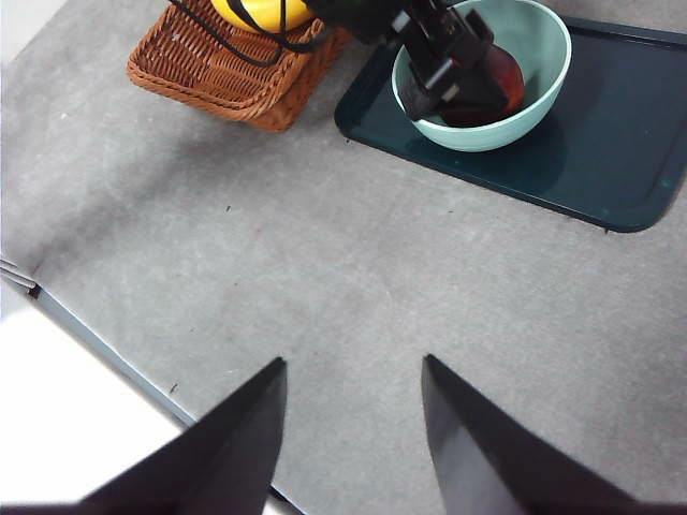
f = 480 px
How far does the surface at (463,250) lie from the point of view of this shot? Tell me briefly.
Looks like 34.4 cm.
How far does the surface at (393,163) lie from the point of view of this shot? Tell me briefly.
Looks like 39.5 cm.
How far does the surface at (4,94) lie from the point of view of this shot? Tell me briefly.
Looks like 64.8 cm.
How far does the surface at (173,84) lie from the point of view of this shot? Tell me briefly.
Looks like 43.1 cm.
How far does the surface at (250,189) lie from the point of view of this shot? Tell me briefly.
Looks like 43.3 cm.
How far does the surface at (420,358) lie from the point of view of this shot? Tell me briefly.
Looks like 32.1 cm.
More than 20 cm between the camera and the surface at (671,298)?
Yep
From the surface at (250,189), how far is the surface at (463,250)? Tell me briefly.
Roughly 20.0 cm in a straight line.
